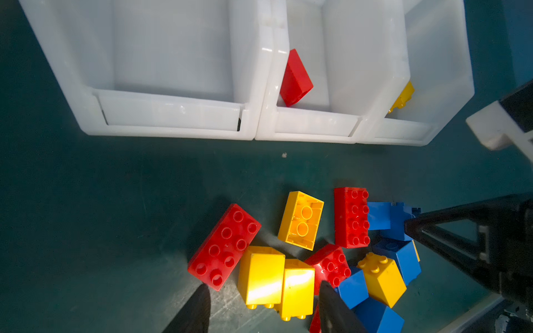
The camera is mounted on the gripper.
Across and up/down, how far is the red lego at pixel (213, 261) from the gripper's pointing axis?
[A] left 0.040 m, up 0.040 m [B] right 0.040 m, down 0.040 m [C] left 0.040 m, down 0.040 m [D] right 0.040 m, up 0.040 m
[C]

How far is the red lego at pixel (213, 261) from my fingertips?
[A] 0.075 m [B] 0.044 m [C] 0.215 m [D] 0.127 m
[A]

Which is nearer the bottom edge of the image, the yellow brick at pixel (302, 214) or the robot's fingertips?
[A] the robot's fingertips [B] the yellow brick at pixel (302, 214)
[A]

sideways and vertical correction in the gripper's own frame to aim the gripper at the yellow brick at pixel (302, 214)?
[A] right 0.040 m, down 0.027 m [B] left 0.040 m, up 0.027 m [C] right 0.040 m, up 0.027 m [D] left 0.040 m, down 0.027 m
[A]

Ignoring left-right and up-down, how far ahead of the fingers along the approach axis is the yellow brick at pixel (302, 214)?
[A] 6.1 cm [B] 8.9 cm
[B]

